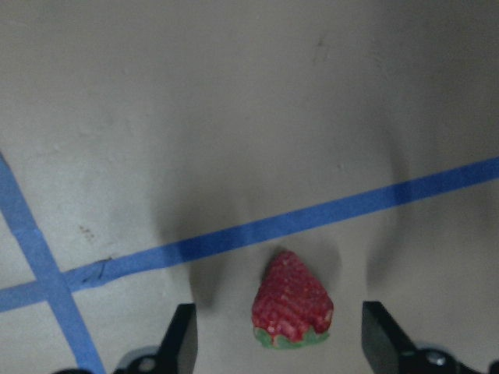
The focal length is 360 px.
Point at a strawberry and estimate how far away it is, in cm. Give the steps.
Location: (293, 307)
Opposite edges: (283, 347), (303, 263)
Apparent size = √((303 - 283)² + (347 - 263)²) = 86 px
Real size ≈ 3.2 cm
Distance = focal length · real size / apparent size = 360 · 3.2 / 86 = 13.4 cm
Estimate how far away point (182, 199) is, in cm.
14.3
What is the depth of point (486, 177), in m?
0.157
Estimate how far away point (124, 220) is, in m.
0.142
